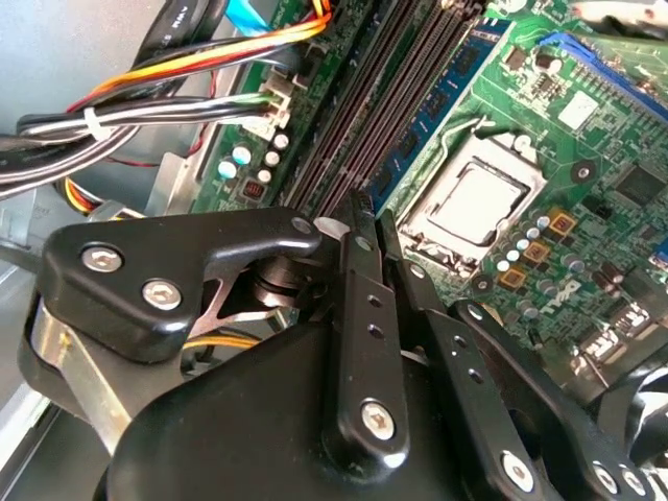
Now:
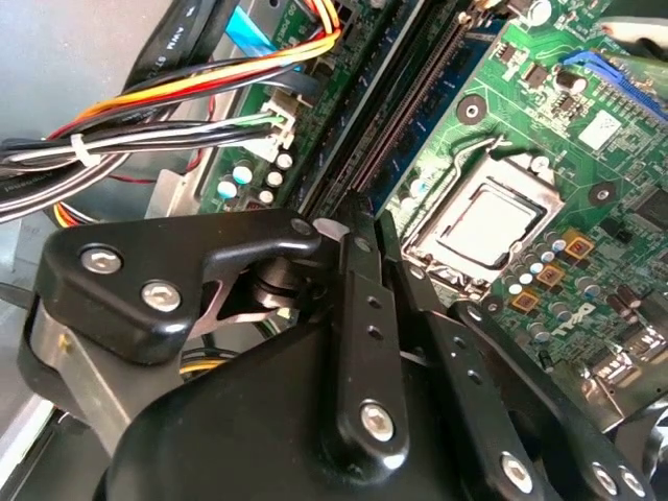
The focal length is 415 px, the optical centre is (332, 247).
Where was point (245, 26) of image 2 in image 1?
[244, 10]
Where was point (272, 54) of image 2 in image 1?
[269, 34]
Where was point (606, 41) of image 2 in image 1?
[580, 24]
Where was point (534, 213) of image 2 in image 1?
[519, 191]
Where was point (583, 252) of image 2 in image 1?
[567, 228]
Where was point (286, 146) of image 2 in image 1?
[282, 126]
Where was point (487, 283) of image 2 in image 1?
[477, 261]
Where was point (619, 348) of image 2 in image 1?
[606, 325]
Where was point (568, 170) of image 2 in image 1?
[549, 149]
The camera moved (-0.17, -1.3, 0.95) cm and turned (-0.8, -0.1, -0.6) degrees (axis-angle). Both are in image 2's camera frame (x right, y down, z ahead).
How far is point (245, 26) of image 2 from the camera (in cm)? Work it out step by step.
In image 1: (244, 10)
Lens distortion: small
With the camera's turn undone = (244, 10) rotated by (0.8, 0.1, 0.6) degrees = (247, 1)
Shift in y = 1 - 26 = -25 px
Pixels from centre = 1 - 247 = -246 px
Depth = (focal length * move down - pixels from centre * move ahead) / shift = (415 * (-1.3) - (-246) * 0.95) / (-25) = (-539.5 - (-233.7)) / (-25) = -305.8 / (-25) = 12.2 cm
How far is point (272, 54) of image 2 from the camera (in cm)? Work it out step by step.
In image 1: (269, 34)
Lens distortion: small
With the camera's turn undone = (269, 34) rotated by (0.8, 0.1, 0.6) degrees = (272, 26)
Shift in y = 26 - 54 = -28 px
Pixels from centre = 26 - 247 = -221 px
Depth = (focal length * move down - pixels from centre * move ahead) / shift = (415 * (-1.3) - (-221) * 0.95) / (-28) = (-539.5 - (-209.95)) / (-28) = -329.55 / (-28) = 11.8 cm
